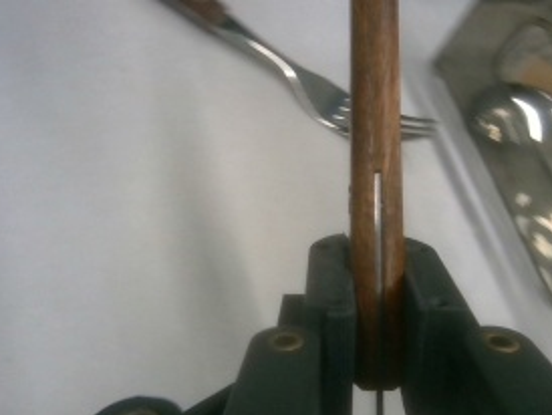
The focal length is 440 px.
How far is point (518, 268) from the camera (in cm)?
20.5
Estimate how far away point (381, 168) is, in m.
0.09
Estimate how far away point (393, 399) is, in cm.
15.8
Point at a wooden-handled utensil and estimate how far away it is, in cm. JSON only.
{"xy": [373, 121], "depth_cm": 8.9}
